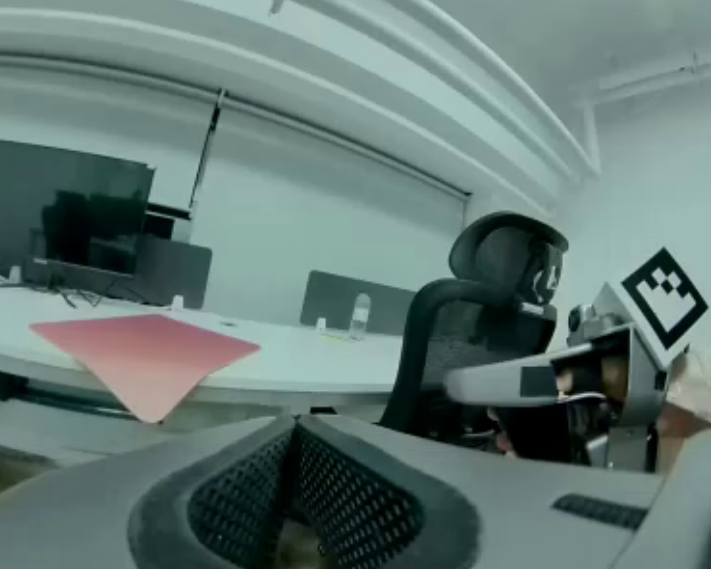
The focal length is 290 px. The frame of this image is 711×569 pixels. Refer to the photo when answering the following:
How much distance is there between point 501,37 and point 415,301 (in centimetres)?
187.2

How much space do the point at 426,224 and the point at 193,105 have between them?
5.033ft

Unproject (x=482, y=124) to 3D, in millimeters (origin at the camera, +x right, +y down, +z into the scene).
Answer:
(834, -985, 1679)

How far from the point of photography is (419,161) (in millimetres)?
1745

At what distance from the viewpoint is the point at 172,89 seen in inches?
40.63

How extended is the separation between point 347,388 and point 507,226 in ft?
1.616

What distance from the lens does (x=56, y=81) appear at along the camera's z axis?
0.726 metres

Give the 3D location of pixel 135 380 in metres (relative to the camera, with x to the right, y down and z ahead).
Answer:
(-0.356, 0.168, 0.385)

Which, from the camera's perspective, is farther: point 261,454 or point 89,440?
point 89,440

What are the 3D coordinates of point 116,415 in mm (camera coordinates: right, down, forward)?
(-1195, 711, 1120)

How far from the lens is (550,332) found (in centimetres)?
77.9

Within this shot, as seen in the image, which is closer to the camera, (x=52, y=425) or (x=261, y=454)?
(x=261, y=454)

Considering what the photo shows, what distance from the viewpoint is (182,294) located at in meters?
0.927

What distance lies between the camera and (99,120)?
0.882 m

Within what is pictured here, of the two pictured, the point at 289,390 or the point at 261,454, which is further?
the point at 289,390

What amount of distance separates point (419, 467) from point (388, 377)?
2.388 ft

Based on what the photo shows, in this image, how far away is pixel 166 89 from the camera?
1021mm

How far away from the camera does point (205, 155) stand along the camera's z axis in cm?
116.4

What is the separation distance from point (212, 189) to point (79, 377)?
3.496 ft

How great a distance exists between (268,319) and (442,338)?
1016mm

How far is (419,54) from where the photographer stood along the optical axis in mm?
1105

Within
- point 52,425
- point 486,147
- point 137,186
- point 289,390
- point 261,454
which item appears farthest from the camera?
point 486,147

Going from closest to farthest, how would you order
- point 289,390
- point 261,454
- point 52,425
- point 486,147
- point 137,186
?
point 261,454, point 289,390, point 137,186, point 52,425, point 486,147
